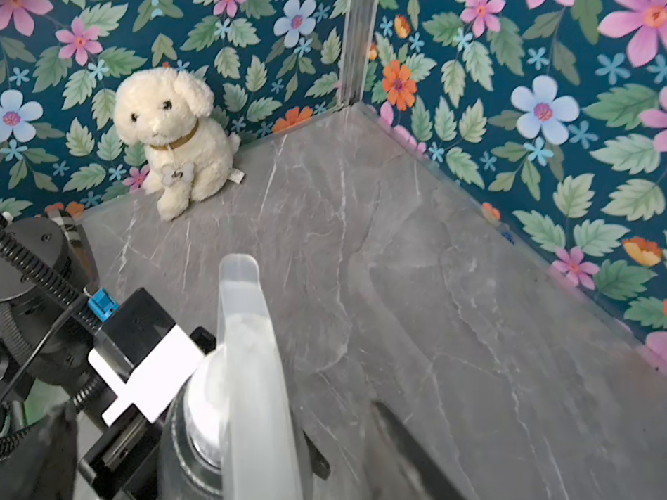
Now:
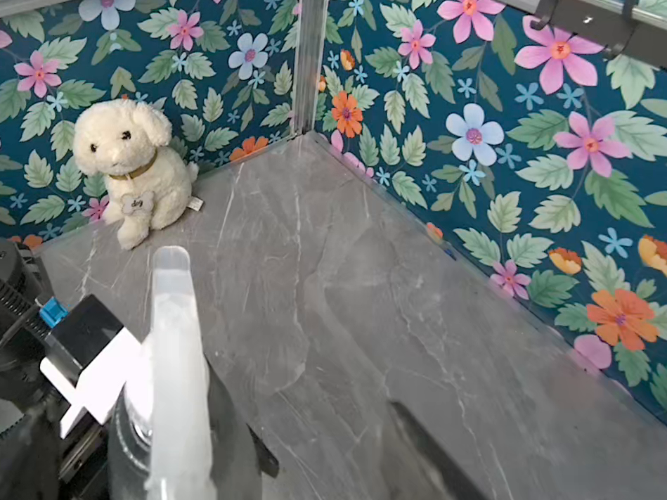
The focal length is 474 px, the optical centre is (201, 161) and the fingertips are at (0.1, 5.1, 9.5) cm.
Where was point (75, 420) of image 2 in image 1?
[123, 411]
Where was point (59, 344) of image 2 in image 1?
[109, 339]
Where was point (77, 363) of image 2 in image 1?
[128, 361]
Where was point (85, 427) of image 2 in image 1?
[131, 416]
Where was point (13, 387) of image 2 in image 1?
[58, 372]
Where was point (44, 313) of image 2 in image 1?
[93, 304]
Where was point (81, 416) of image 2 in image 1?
[128, 408]
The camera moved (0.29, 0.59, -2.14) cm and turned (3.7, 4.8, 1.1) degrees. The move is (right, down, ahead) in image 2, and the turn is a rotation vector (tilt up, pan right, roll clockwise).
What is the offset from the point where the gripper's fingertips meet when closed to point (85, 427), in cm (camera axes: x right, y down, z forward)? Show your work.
Same point in image 1: (131, 416)
Lens distortion: small
Corrected for the turn = (131, 416) rotated by (-3.7, -4.8, -1.1) degrees = (92, 463)
Shift in y = 463 - 427 = 36 px
Pixels from centre = 463 - 161 = 302 px
Depth = (focal length * move down - pixels from centre * move ahead) / shift = (474 * 0.59 - 302 * (-2.14)) / 36 = (279.66 - (-646.28)) / 36 = 925.94 / 36 = 25.7 cm
Right of the camera ~ -6.3 cm
Down from the camera ~ 13.5 cm
Offset = (right, down, depth) - fingertips = (-6.3, 13.5, 25.7) - (0.1, 5.1, 9.5) = (-6.4, 8.4, 16.2) cm
Is that point where the fingertips would close? no
